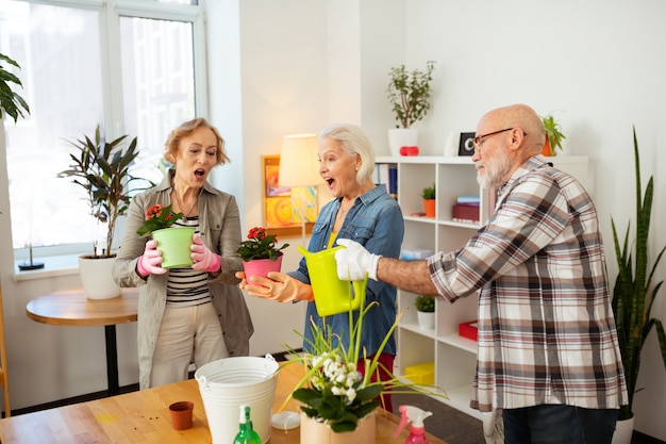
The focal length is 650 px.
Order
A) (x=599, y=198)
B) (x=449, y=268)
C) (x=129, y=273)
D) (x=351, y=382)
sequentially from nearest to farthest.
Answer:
1. (x=351, y=382)
2. (x=449, y=268)
3. (x=129, y=273)
4. (x=599, y=198)

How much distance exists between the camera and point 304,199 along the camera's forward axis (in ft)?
14.8

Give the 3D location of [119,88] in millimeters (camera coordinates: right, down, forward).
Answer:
(-1394, -869, 4277)

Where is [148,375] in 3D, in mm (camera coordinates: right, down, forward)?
(-680, 564, 2410)

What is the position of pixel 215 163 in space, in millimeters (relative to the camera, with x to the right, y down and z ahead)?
(-462, -230, 2574)

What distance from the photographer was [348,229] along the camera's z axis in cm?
225

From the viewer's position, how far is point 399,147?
4.12 meters

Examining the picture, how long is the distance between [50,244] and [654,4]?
365 cm

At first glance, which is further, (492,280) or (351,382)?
(492,280)

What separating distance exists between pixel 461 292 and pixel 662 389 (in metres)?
2.01

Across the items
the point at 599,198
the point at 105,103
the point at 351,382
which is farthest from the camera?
the point at 105,103

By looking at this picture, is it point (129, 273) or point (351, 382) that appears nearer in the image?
point (351, 382)

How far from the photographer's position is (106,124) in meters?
4.25

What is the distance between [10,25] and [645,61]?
3.53 meters

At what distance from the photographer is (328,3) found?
4.52 metres

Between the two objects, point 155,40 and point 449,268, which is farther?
point 155,40

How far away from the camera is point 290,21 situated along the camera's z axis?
4.39 meters

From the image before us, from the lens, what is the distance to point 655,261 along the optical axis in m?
3.11

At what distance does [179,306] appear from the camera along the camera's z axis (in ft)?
7.98

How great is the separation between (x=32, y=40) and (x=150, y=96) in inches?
30.7

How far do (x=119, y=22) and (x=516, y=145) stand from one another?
3.29m

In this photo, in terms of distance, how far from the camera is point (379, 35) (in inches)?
169

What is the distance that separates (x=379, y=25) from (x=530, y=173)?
2820 millimetres
